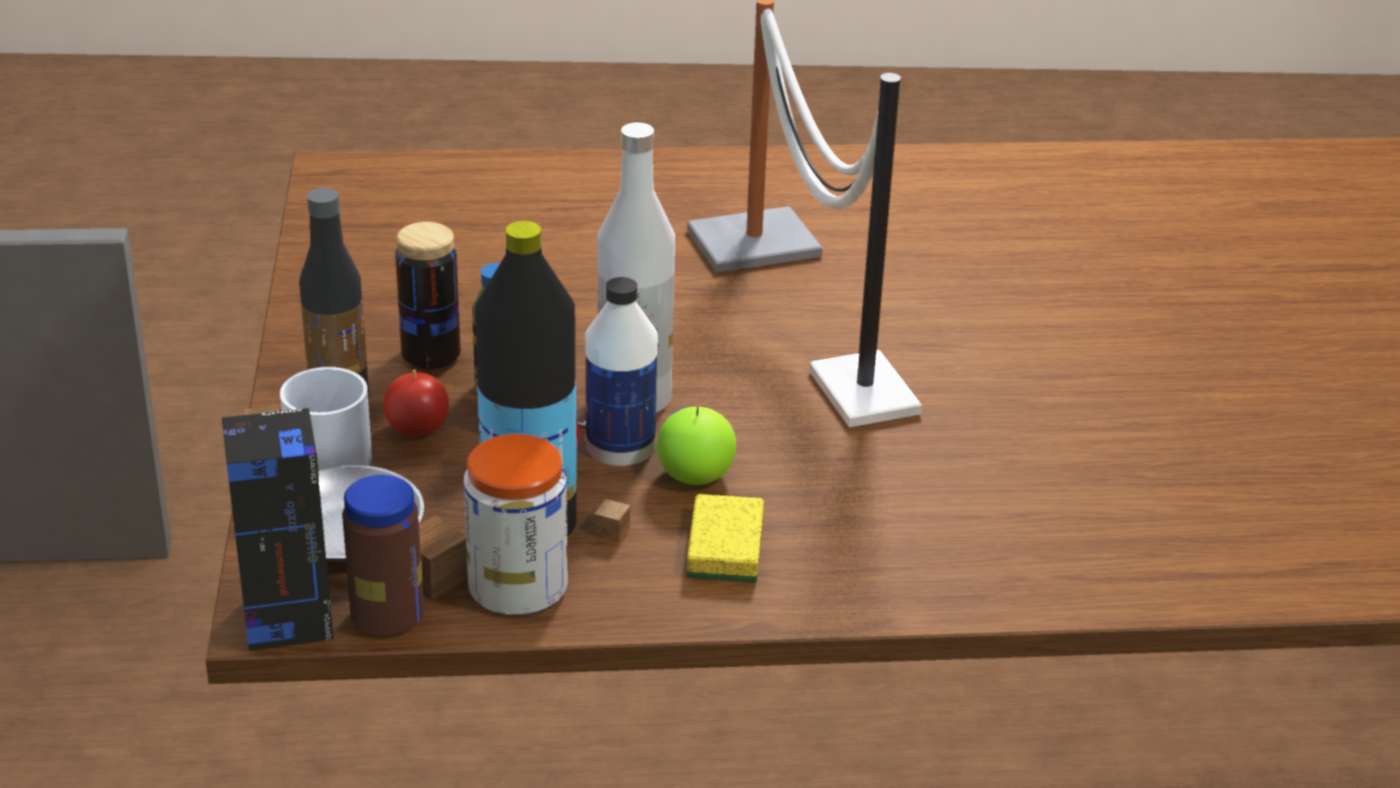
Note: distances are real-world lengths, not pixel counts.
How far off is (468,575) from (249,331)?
2156 millimetres

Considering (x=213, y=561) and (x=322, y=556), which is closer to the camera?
(x=322, y=556)

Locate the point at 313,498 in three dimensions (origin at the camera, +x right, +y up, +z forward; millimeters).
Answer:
(-319, -86, 1741)

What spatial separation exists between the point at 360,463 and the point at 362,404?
63 mm

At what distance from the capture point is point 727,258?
236.8 centimetres

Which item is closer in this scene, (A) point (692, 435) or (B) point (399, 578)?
(B) point (399, 578)

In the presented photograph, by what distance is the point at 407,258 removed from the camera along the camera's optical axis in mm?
2121

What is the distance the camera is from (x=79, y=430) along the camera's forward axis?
3196mm

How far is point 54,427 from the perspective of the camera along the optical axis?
319.0cm

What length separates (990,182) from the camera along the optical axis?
2.570 m

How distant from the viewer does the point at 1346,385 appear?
2.210 metres

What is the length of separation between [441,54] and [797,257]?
270.3 cm

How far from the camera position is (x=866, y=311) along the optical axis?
6.917 ft

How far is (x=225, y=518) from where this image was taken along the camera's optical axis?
3436 mm

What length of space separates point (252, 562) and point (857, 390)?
0.677 m

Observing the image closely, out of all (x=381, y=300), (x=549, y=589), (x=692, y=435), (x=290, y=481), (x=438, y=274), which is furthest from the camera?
(x=381, y=300)

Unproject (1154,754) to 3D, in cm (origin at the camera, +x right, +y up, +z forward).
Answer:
(65.3, -51.8, 302.9)
